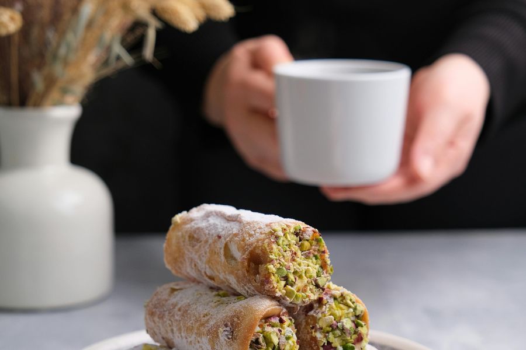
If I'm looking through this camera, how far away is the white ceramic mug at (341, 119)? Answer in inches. Approx. 27.5 inches.
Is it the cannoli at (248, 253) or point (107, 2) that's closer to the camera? The cannoli at (248, 253).
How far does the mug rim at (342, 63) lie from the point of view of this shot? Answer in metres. Approx. 0.744 metres.
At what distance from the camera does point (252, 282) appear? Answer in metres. Approx. 0.540 metres.
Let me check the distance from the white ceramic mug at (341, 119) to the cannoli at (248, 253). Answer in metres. Approx. 0.184 metres.
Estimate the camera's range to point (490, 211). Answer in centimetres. Approx. 106.7 centimetres.
